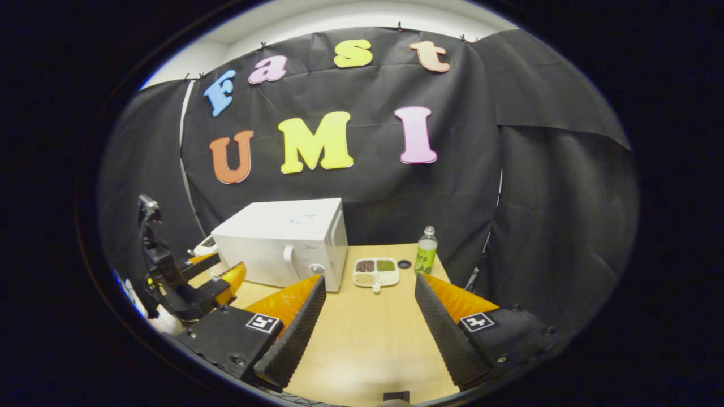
[request] From the camera's point of view, which is nearer: the wooden table at x=367, y=333 or the food tray at x=376, y=272? Reply in plain English.
[reply] The nearer to the camera, of the wooden table at x=367, y=333 and the food tray at x=376, y=272, is the wooden table.
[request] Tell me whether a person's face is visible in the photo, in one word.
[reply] No
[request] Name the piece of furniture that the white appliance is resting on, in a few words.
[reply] A light wooden table
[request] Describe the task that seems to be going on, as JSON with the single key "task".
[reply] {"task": "handling a divided food tray on a table beside a microwave"}
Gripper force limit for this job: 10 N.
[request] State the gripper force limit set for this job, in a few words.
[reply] 10 N
